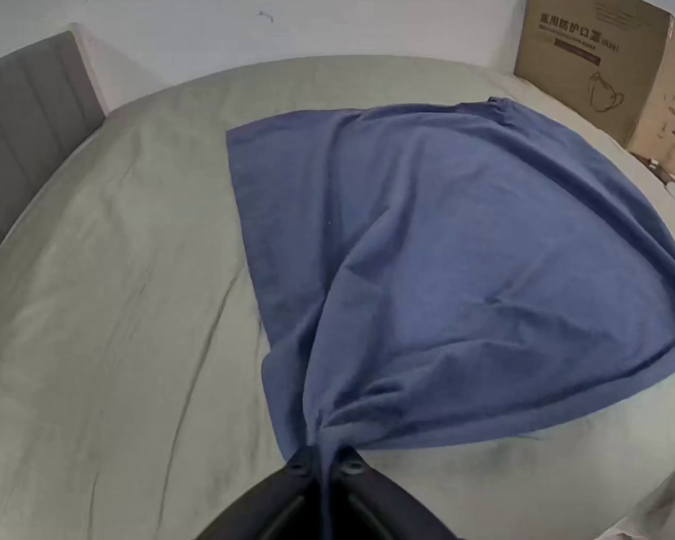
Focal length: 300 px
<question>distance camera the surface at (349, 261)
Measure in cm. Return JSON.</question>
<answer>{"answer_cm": 21.6}</answer>
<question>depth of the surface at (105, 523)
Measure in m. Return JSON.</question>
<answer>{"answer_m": 0.101}</answer>
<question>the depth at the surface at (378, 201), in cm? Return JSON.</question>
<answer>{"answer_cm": 26.6}</answer>
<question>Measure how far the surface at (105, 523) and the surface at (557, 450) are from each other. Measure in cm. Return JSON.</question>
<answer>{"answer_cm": 29.1}</answer>
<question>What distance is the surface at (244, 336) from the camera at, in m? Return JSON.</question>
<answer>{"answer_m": 0.189}</answer>
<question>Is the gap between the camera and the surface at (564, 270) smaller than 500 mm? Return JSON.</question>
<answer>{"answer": true}</answer>
